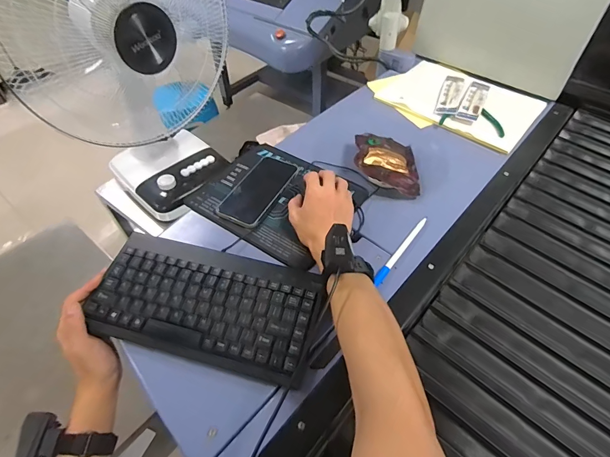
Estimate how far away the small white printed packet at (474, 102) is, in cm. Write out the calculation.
Edge pixels: (481, 83), (465, 122)
Actual size parallel to the image plane: about 9.3 cm
Size in pixels = sqrt((481 - 465)^2 + (122 - 83)^2) = 42 px
Focal length: about 350 px
Depth = focal length * actual size / size in pixels = 350 * 9.3 / 42 = 77.5 cm
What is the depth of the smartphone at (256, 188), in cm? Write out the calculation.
Edge pixels: (279, 160), (232, 221)
Actual size parallel to the image plane: about 13.4 cm
Size in pixels = sqrt((279 - 232)^2 + (221 - 160)^2) = 77 px
Depth = focal length * actual size / size in pixels = 350 * 13.4 / 77 = 60.9 cm
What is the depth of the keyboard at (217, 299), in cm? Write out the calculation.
Edge pixels: (102, 278), (307, 332)
Actual size parallel to the image plane: about 27.4 cm
Size in pixels = sqrt((307 - 102)^2 + (332 - 278)^2) = 212 px
Depth = focal length * actual size / size in pixels = 350 * 27.4 / 212 = 45.2 cm
